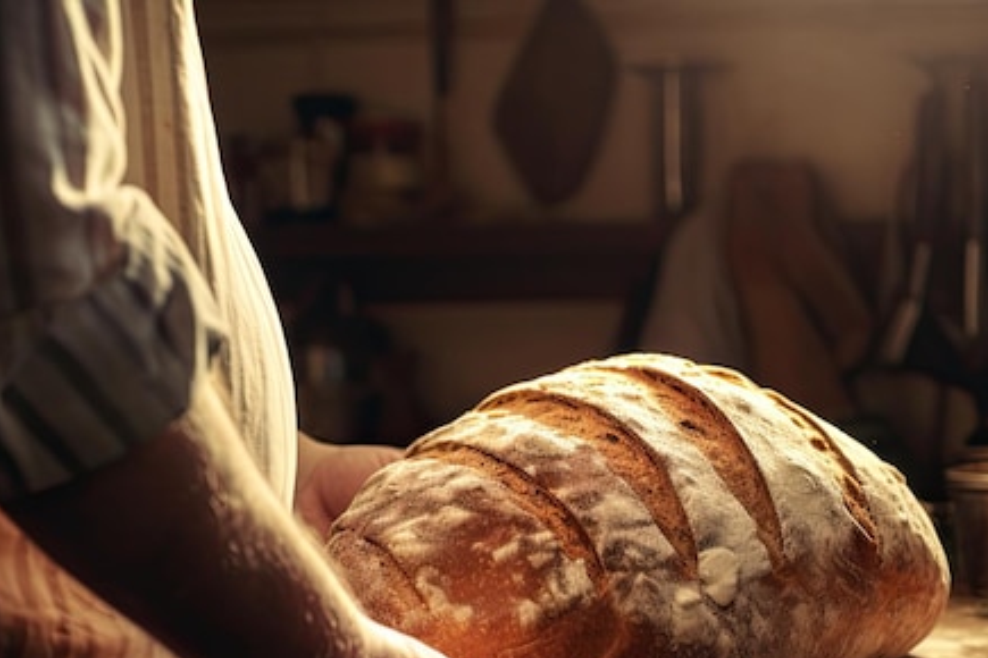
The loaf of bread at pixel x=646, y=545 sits 125.2 cm from the camera.
